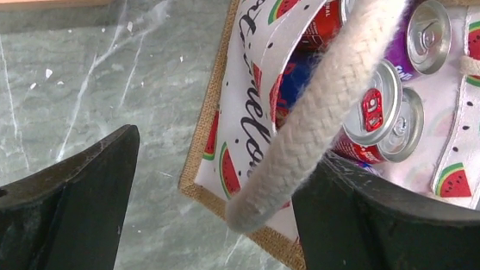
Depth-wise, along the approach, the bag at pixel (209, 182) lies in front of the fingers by 0.040 metres.
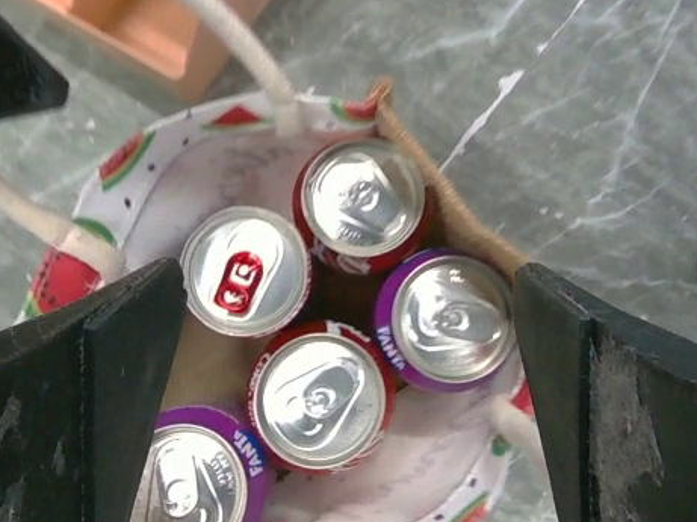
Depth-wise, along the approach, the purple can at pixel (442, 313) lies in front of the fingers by 0.043 metres.
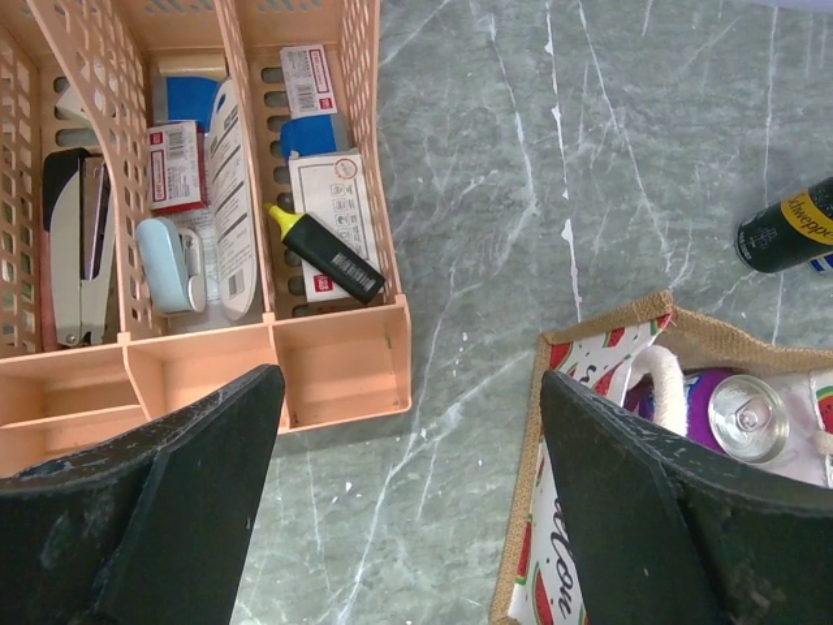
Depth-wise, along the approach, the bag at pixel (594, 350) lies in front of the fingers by 0.117 metres.
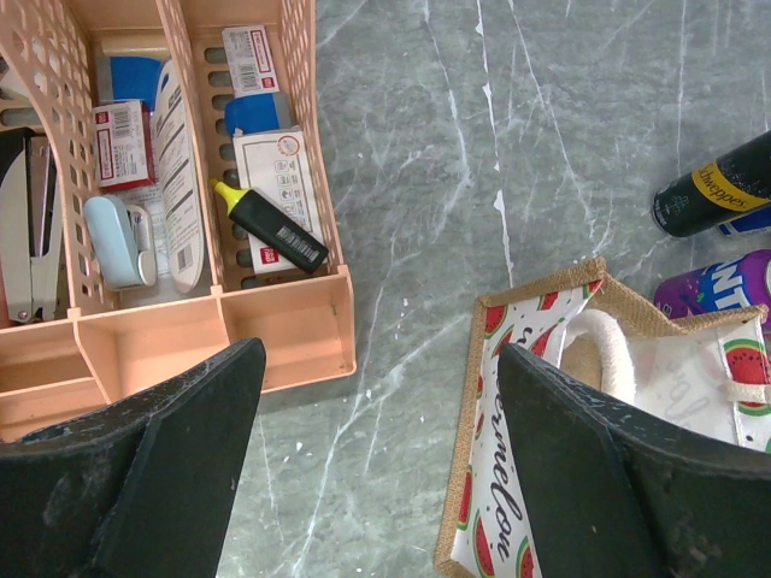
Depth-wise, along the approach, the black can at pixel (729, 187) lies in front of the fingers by 0.242 metres.
